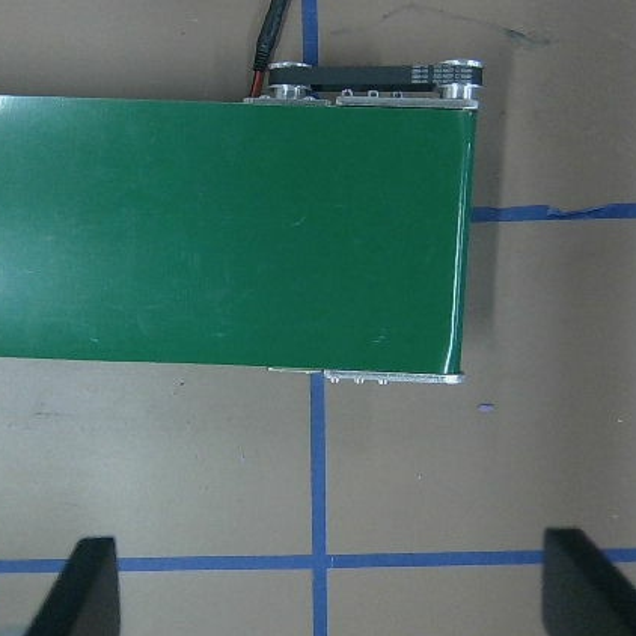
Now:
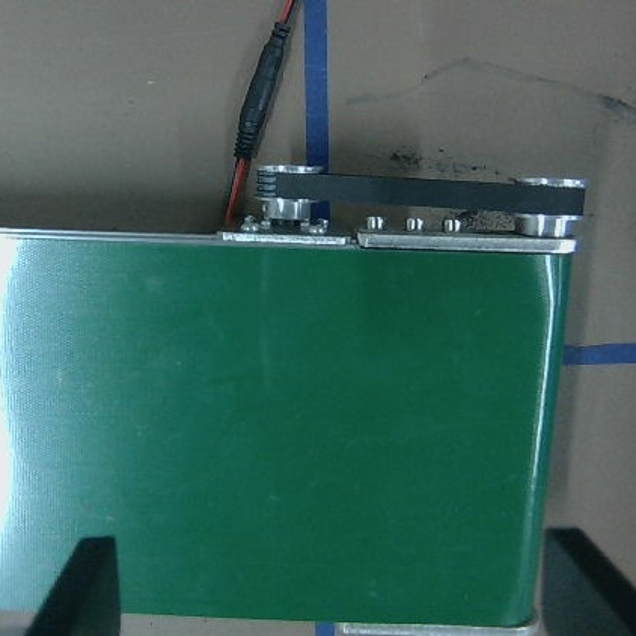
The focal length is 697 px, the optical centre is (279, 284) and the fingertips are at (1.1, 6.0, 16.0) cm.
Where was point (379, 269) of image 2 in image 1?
[347, 119]
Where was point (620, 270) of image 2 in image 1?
[525, 153]
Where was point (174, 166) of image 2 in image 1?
[211, 74]
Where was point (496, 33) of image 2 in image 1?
out of view
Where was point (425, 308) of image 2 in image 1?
[379, 146]
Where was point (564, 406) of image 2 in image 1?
[488, 252]
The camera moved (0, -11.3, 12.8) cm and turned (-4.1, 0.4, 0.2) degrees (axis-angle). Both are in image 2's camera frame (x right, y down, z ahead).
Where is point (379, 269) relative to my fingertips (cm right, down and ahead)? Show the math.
Same point in image 1: (347, 119)
Lens distortion: small
With the camera's turn undone = (347, 119) rotated by (4.1, -0.4, -0.2) degrees = (343, 65)
Shift in y = 65 - 269 = -204 px
Pixels from centre = 65 - 284 = -219 px
Depth = (focal length · move down - pixels from centre · move ahead) / shift = (697 · (-11.3) - (-219) · 12.8) / (-204) = (-7876.1 - (-2803.2)) / (-204) = -5072.9 / (-204) = 24.9 cm
Right of the camera = (x - centre x) · depth / focal length = (379 - 279) · 24.9 / 697 = 3.6 cm
Down from the camera = (y - centre y) · depth / focal length = (269 - 284) · 24.9 / 697 = -0.5 cm
From the fingertips = (right, down, depth) - fingertips = (3.6, -0.5, 24.9) - (1.1, 6.0, 16.0) = (2.5, -6.5, 8.9) cm
Would the fingertips close on that exact spot? no
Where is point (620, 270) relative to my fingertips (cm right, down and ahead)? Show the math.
Same point in image 1: (525, 153)
Lens distortion: small
With the camera's turn undone = (525, 153) rotated by (4.1, -0.4, -0.2) degrees = (523, 100)
Shift in y = 100 - 270 = -170 px
Pixels from centre = 100 - 284 = -184 px
Depth = (focal length · move down - pixels from centre · move ahead) / shift = (697 · (-11.3) - (-184) · 12.8) / (-170) = (-7876.1 - (-2355.2)) / (-170) = -5520.9 / (-170) = 32.5 cm
Right of the camera = (x - centre x) · depth / focal length = (620 - 279) · 32.5 / 697 = 15.9 cm
Down from the camera = (y - centre y) · depth / focal length = (270 - 284) · 32.5 / 697 = -0.7 cm
From the fingertips = (right, down, depth) - fingertips = (15.9, -0.7, 32.5) - (1.1, 6.0, 16.0) = (14.8, -6.7, 16.5) cm
Would the fingertips close on that exact spot? no
